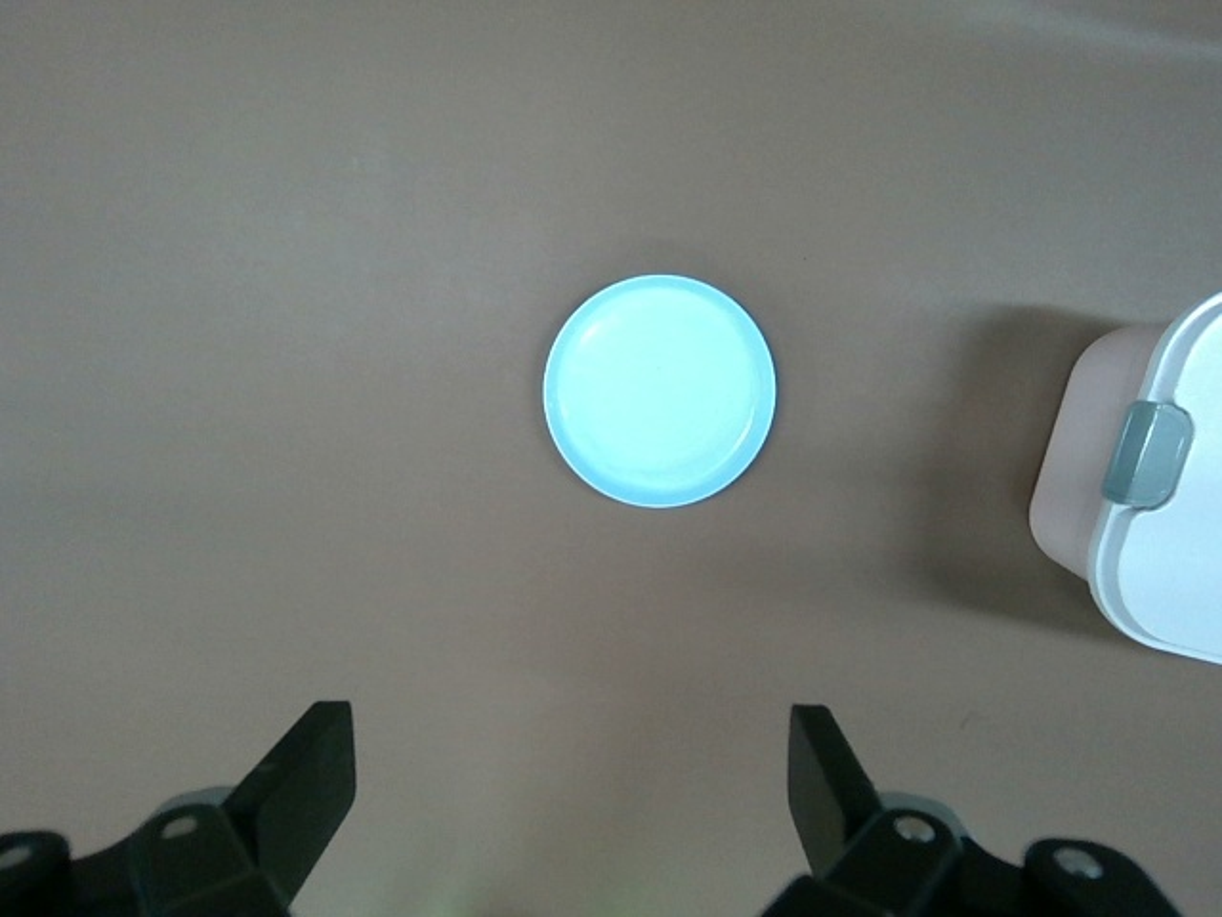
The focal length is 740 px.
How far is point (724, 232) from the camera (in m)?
0.59
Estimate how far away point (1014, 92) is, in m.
0.57
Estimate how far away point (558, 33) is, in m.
0.57
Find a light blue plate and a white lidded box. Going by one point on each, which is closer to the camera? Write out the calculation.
Light blue plate: at (659, 392), depth ≈ 60.4 cm
White lidded box: at (1156, 497), depth ≈ 45.7 cm
Compare the depths: 45.7 < 60.4
Closer: white lidded box
